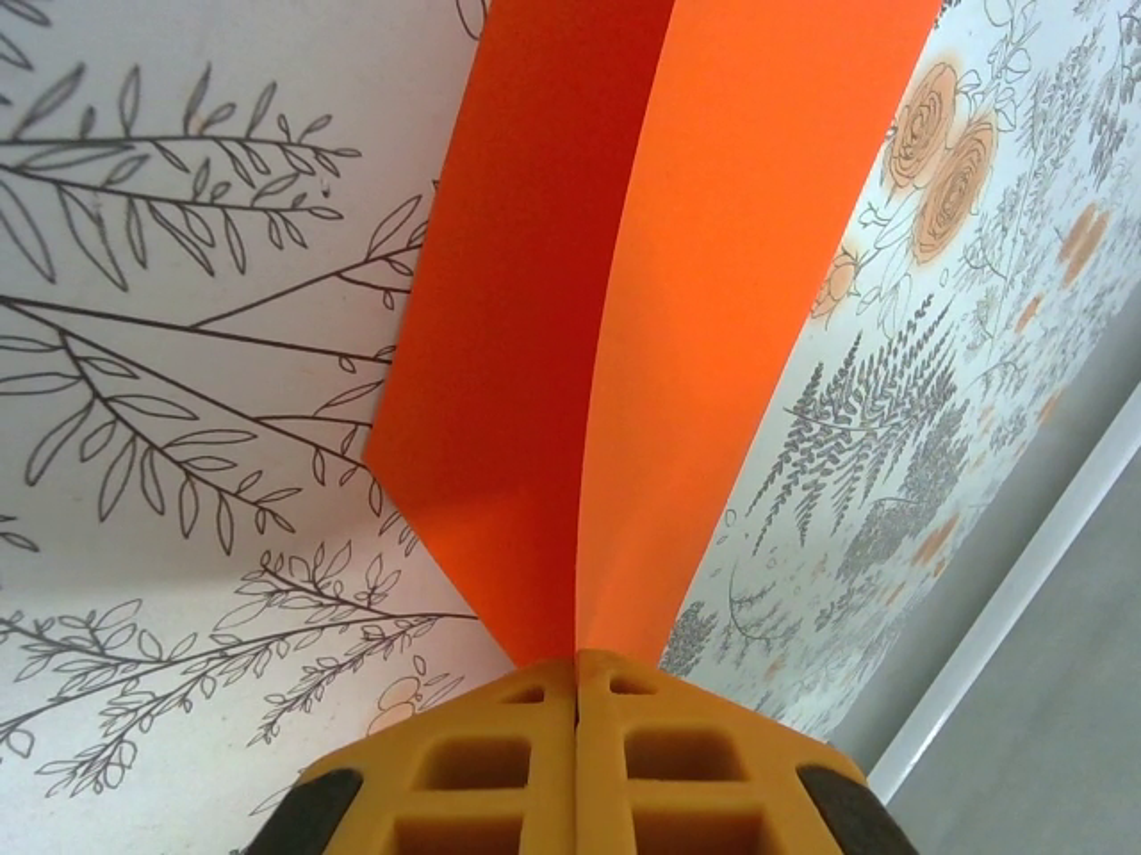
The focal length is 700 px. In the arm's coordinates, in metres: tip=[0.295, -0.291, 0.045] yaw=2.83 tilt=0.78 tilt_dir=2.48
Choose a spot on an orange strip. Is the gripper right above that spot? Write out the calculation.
Orange strip: at (482, 426)
Going straight down, the gripper lands at: (523, 636)
Gap right in the image ≈ 0.003 m
Gap up in the image ≈ 0.032 m
Image right, in the arm's axes = (cos(yaw), sin(yaw)) = (cos(2.83), sin(2.83)) = (-0.952, 0.307)
Image up, in the arm's axes = (-sin(yaw), cos(yaw)) = (-0.307, -0.952)
Move = gap right × image right + gap up × image up = 0.003 × (-0.952, 0.307) + 0.032 × (-0.307, -0.952) = (-0.013, -0.030) m
Target = tip + move = (0.295, -0.291) + (-0.013, -0.030) = (0.282, -0.321) m
Length of the move = √((-0.013)² + (-0.030)²) = 0.033 m
Lined up (within 0.02 m)? 0.033 ≥ 0.02, so no
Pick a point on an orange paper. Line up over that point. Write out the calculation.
Orange paper: at (521, 471)
Going straight down, the gripper lands at: (523, 636)
Gap right in the image ≈ 0.005 m
Gap up in the image ≈ 0.028 m
Image right, in the arm's axes = (cos(yaw), sin(yaw)) = (cos(2.83), sin(2.83)) = (-0.952, 0.307)
Image up, in the arm's axes = (-sin(yaw), cos(yaw)) = (-0.307, -0.952)
Move = gap right × image right + gap up × image up = 0.005 × (-0.952, 0.307) + 0.028 × (-0.307, -0.952) = (-0.013, -0.025) m
Target = tip + move = (0.295, -0.291) + (-0.013, -0.025) = (0.282, -0.316) m
Length of the move = √((-0.013)² + (-0.025)²) = 0.028 m
Lined up before the move (within 0.02 m)? 0.028 ≥ 0.02, so no
